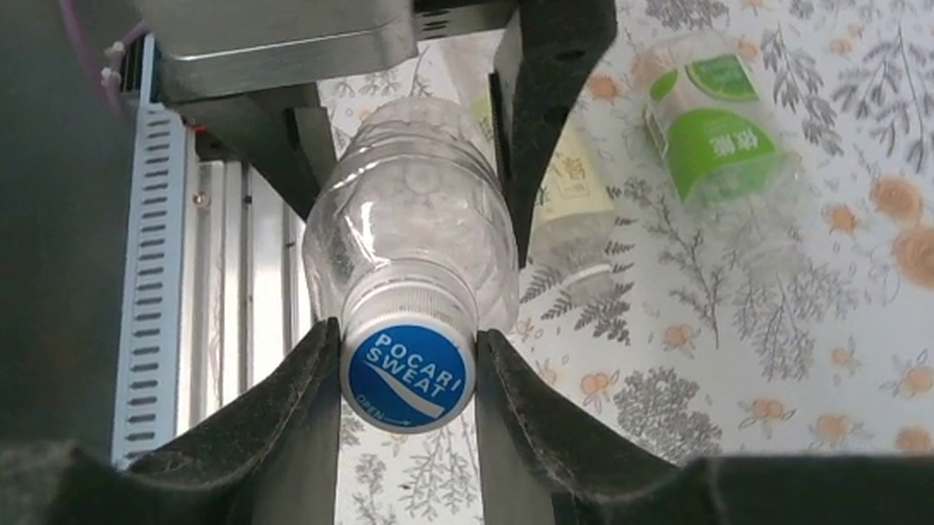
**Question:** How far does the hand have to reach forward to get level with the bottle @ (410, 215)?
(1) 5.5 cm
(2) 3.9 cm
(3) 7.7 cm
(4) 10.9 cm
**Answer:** (2)

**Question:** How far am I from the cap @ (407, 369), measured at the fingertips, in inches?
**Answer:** 0.4 in

